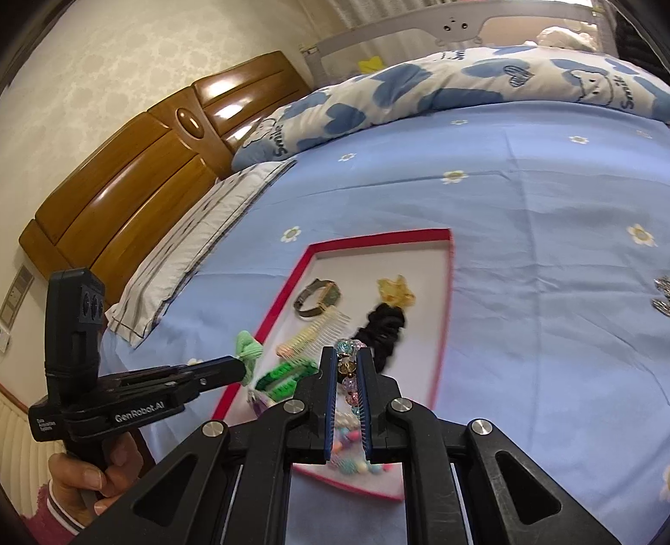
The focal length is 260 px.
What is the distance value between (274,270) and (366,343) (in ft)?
0.831

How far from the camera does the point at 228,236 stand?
66.4 cm

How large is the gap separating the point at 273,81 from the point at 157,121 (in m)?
0.770

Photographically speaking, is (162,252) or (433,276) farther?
(162,252)

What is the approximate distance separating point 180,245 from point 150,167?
51.4cm

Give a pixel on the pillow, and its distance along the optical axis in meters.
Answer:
(195, 231), 0.660 meters

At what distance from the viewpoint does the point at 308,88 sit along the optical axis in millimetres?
1463

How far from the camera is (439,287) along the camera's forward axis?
0.888 feet

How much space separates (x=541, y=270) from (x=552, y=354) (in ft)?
0.325

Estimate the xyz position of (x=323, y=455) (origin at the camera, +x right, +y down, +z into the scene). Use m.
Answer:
(-0.004, 0.049, 0.059)

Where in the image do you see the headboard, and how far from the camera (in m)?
[136,172], 0.770 m

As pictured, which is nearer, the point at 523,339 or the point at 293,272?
the point at 523,339

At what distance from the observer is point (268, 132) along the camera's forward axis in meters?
0.920

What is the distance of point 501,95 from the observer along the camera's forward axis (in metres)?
0.513

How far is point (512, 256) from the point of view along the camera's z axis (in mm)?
251

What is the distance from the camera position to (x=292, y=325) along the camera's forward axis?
1.076 feet

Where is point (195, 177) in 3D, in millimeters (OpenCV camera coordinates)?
(-598, -413, 974)

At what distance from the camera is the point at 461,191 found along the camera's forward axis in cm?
36.8

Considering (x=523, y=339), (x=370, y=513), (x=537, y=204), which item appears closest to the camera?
(x=370, y=513)
